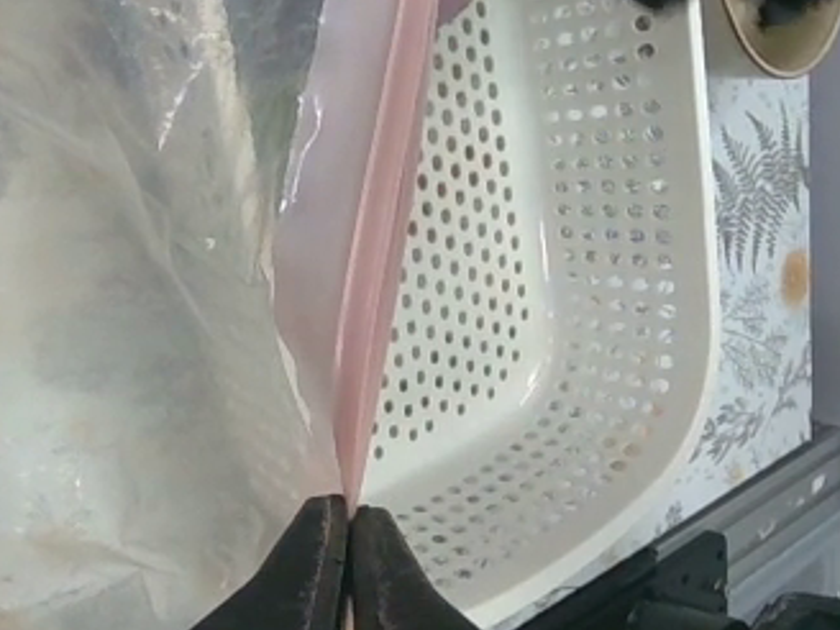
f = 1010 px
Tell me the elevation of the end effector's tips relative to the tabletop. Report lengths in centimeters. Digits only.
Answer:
21.9
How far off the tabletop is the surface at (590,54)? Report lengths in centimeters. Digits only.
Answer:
4.4
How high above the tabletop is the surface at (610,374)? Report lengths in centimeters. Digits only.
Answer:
4.4
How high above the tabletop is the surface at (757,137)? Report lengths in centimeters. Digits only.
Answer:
0.0
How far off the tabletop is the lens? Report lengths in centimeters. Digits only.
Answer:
32.9
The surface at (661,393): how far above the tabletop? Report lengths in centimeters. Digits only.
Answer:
7.0
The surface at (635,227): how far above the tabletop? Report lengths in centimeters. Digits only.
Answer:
6.0
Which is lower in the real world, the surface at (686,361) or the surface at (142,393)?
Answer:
surface at (142,393)
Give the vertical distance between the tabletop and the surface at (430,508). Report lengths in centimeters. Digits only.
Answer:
2.3
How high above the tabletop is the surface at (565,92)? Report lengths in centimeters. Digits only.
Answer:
3.0
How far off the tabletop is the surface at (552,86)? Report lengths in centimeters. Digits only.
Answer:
2.4
